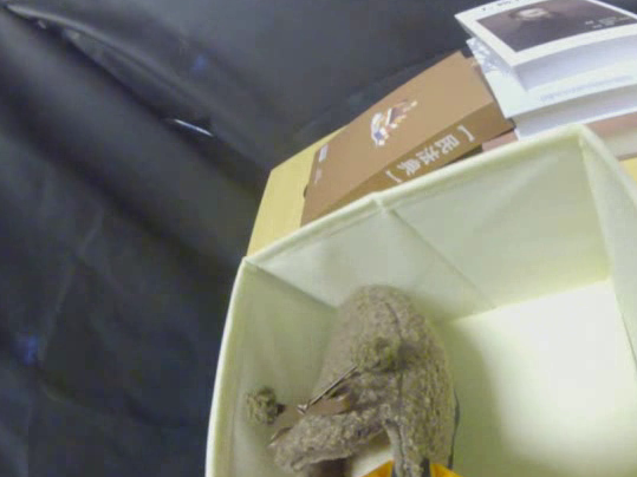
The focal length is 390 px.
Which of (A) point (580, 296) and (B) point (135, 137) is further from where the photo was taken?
(B) point (135, 137)

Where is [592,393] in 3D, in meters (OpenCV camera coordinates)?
(0.166, 0.104, 0.175)

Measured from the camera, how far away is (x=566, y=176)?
0.15 meters

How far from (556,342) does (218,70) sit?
80.7 cm

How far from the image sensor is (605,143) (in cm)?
25.9

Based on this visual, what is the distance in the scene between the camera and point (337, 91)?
0.74 m

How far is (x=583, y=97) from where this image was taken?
0.25 meters

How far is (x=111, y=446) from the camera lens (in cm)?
45.4

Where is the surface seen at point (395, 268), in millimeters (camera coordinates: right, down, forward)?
(45, 20, 226)

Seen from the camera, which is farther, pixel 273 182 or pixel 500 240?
pixel 273 182

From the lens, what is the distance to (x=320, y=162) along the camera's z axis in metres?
0.53

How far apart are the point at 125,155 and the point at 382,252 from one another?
0.69 metres

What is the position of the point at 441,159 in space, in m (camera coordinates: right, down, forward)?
(0.113, -0.091, 0.357)

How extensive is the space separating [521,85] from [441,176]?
0.21m

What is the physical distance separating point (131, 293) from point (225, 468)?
0.55m

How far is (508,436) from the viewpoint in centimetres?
19.8

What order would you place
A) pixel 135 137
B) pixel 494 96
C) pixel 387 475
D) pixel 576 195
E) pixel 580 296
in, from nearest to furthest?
pixel 387 475 < pixel 576 195 < pixel 580 296 < pixel 494 96 < pixel 135 137

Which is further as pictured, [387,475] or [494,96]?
[494,96]

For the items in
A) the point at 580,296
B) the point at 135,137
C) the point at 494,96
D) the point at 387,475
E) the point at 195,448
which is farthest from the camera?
the point at 135,137

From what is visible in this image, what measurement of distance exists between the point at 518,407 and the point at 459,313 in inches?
3.57

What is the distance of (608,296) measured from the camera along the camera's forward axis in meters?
0.20

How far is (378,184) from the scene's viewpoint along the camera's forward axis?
401 mm

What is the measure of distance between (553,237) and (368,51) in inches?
25.22
